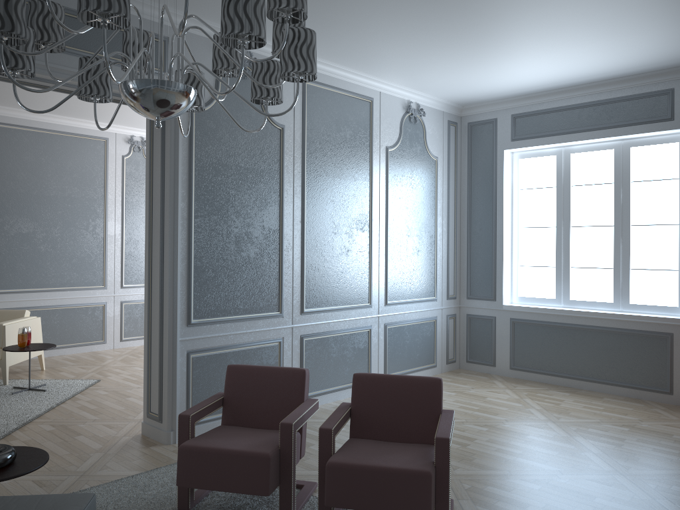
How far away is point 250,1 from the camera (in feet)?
4.85

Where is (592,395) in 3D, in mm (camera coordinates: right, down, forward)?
(2184, 1306, 5104)

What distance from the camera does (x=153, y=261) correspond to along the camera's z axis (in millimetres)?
3883

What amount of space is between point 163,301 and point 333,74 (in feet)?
7.57

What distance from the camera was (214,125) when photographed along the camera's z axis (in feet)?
13.1

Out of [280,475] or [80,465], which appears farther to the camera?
[80,465]

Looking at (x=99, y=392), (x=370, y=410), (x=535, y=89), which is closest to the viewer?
(x=370, y=410)

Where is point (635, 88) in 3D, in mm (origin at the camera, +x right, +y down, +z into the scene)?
(2526, -1336, 5039)

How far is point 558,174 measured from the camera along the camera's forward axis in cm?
566

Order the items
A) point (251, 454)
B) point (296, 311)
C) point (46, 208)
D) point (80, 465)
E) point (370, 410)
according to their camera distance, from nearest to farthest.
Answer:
point (251, 454) → point (370, 410) → point (80, 465) → point (296, 311) → point (46, 208)

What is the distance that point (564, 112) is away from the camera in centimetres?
546

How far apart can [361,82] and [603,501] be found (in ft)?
11.8

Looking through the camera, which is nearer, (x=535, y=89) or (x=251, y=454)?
(x=251, y=454)

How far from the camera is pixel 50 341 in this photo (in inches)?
264

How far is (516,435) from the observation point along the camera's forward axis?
3976 mm

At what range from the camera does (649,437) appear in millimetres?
3955

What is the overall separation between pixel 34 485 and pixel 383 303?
306 cm

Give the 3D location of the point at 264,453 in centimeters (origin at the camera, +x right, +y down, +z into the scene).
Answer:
(-33, 91, 258)

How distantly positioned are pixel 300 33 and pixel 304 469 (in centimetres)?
247

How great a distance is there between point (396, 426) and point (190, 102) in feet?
6.03

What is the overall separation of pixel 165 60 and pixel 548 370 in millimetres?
4272

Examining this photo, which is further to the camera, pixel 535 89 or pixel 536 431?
pixel 535 89

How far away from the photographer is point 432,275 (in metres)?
5.85
